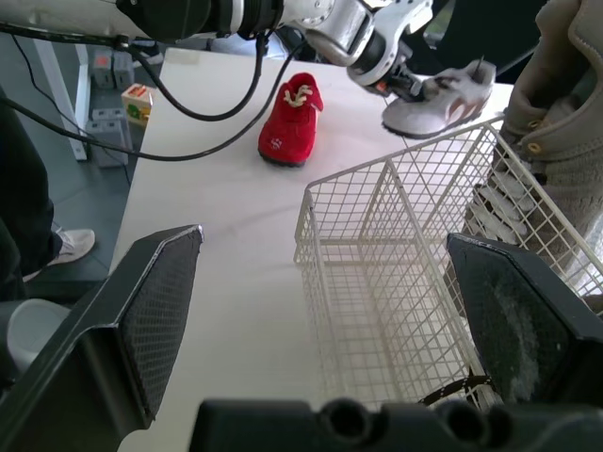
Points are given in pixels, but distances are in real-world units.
distance from the spot at pixel <303, 23> to the spot at pixel <195, 255> is roughly 317 millimeters
distance from the spot at pixel <178, 36> to the spot at pixel <291, 422> is roughly 287 millimeters
distance from the spot at pixel <399, 378> to the spot at pixel <338, 21> is roughly 338 millimeters
